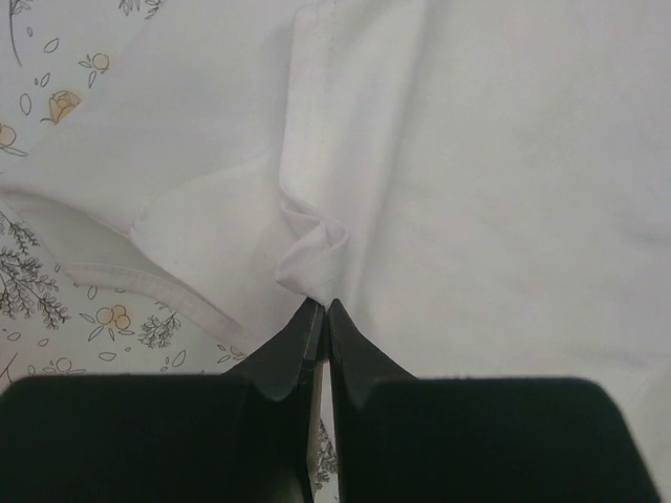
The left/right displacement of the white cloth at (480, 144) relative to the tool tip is 8.0cm to the right.
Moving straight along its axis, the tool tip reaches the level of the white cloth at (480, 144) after 9.7cm.
